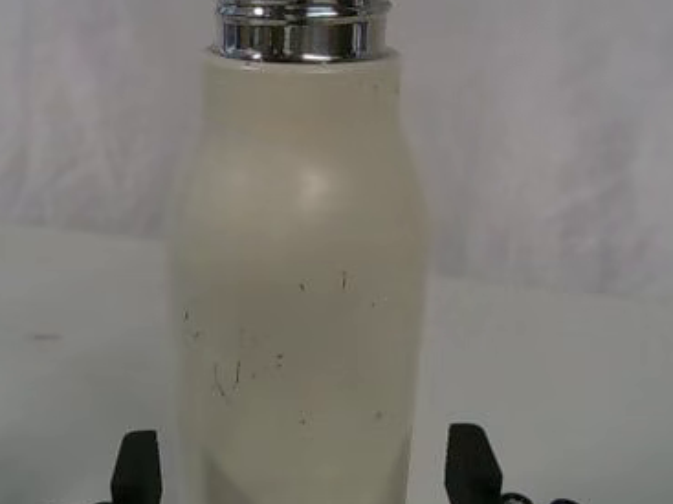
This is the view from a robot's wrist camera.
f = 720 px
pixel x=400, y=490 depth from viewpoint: 200 millimeters
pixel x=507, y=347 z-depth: 455 millimeters
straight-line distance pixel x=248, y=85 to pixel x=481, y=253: 462 millimeters
